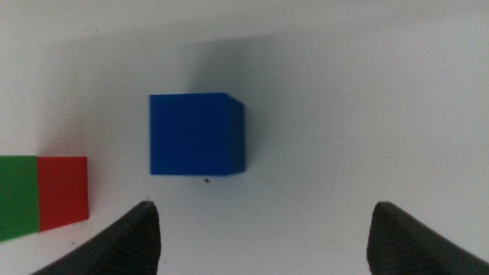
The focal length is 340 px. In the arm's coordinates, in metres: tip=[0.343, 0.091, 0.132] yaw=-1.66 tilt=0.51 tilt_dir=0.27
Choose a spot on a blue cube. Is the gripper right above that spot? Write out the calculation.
Blue cube: at (197, 134)
Where the gripper would land: (288, 206)
Offset right in the image ≈ -0.048 m
Offset up in the image ≈ 0.045 m
Image right, in the arm's axes = (cos(yaw), sin(yaw)) = (cos(-1.66), sin(-1.66)) = (-0.089, -0.996)
Image up, in the arm's axes = (-sin(yaw), cos(yaw)) = (0.996, -0.089)
Move = offset right × image right + offset up × image up = -0.048 × (-0.089, -0.996) + 0.045 × (0.996, -0.089) = (0.049, 0.044) m
New position = tip + move = (0.343, 0.091) + (0.049, 0.044) = (0.392, 0.135) m
Length of the move = √(0.049² + 0.044²) = 0.066 m
Lined up (within 0.02 m)? 0.066 ≥ 0.02, so no
